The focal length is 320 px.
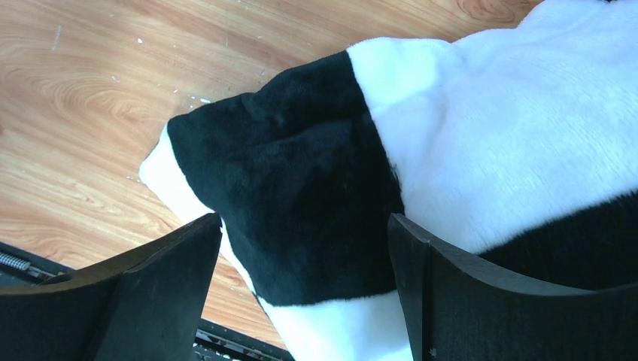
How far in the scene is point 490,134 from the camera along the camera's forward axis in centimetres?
13.5

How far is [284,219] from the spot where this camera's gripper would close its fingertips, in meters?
0.02

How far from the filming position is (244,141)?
211 mm

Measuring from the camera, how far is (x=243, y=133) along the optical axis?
0.21 meters

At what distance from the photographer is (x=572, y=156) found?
0.12m

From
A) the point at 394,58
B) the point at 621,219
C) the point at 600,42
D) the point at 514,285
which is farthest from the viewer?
the point at 394,58

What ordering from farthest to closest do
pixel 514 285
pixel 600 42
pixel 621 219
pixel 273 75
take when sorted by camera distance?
pixel 273 75 → pixel 600 42 → pixel 621 219 → pixel 514 285

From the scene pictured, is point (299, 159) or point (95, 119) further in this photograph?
point (95, 119)

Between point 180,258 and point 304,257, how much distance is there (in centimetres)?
7.0

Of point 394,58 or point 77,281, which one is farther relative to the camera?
point 394,58

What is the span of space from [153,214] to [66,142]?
100 mm

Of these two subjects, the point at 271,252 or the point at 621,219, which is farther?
the point at 271,252

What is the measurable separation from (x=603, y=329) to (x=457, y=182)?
96 millimetres

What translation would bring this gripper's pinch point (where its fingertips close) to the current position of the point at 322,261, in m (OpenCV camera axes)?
(0.009, 0.021, 0.009)

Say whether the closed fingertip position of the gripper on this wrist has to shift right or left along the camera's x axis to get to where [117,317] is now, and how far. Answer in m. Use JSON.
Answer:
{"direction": "left", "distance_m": 0.039}

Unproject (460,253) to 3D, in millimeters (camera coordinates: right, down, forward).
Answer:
(43, 22, 95)

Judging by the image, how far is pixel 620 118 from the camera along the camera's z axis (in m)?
0.11

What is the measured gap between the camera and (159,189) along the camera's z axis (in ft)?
0.92

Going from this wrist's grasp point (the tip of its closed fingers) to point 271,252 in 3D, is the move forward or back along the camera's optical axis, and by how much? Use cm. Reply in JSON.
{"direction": "forward", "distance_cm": 2.3}

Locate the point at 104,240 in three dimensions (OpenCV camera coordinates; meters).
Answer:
(-0.207, 0.061, 0.315)

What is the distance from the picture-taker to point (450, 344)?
0.268 feet

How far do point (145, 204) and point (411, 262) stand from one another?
270 mm

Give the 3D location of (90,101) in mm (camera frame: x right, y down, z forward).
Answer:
(-197, -67, 279)

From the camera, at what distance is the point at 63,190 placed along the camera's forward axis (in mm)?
303

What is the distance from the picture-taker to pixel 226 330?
34.0cm

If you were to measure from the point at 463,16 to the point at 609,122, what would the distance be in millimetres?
168

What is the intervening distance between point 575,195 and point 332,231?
99mm
